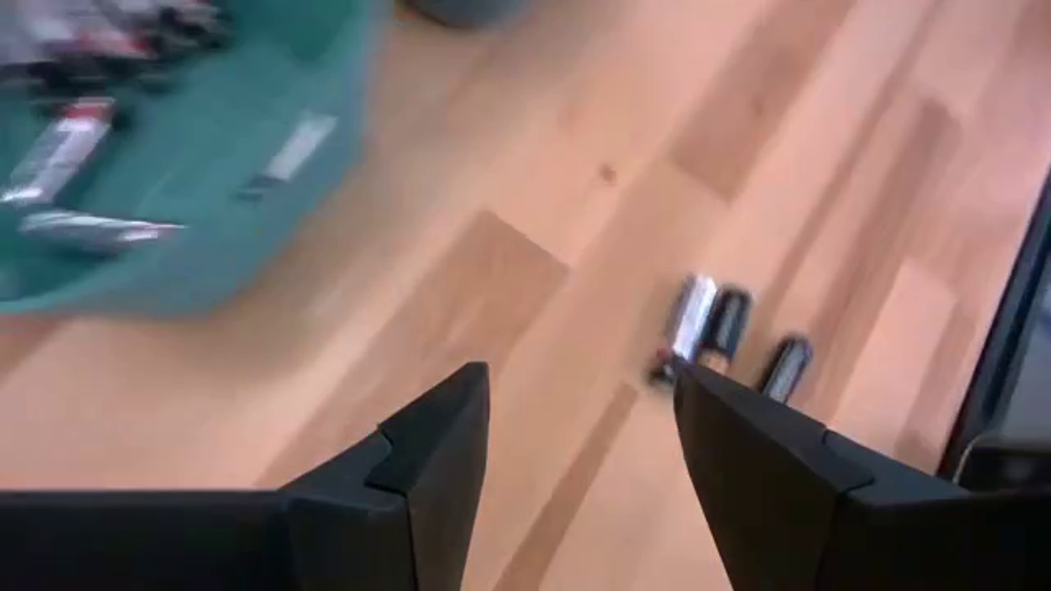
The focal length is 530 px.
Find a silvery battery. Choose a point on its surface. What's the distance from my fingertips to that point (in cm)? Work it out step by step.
Where the fingertips would meet: pixel (579, 394), depth ≈ 11.0 cm
Silvery battery: pixel (71, 138), depth ≈ 19.0 cm
Ahead = object depth - fingertip depth = 19.0 - 11.0 = 8.0 cm
Right of the fingertips ≈ -17.6 cm
Down from the fingertips ≈ -7.8 cm
Distance = √(ahead² + right² + down²) = √(8.0² + (-17.6)² + (-7.8)²) = 20.8 cm
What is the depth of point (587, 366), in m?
0.221
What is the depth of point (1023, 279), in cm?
27.3
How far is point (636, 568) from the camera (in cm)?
20.8
